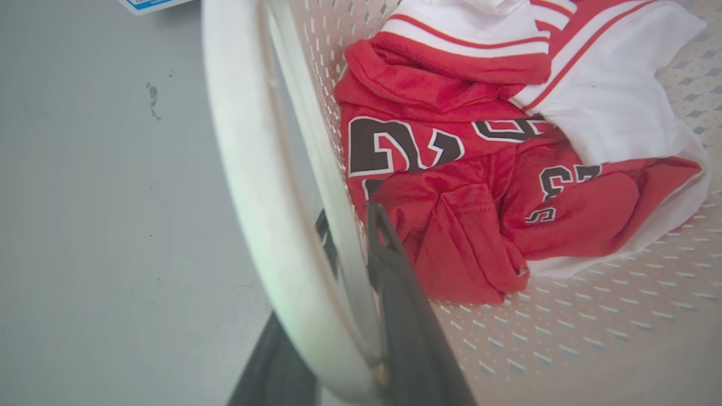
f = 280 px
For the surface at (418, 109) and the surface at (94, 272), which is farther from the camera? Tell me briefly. The surface at (94, 272), it's more distant.
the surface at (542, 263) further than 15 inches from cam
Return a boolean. false
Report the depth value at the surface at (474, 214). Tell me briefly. Close to 7.2 inches.
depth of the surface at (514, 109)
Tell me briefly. Close to 7.4 inches.
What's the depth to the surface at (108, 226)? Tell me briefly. I'd say 9.1 inches.
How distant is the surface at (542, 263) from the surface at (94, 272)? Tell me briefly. Around 14.2 inches.
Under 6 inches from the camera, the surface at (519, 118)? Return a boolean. false
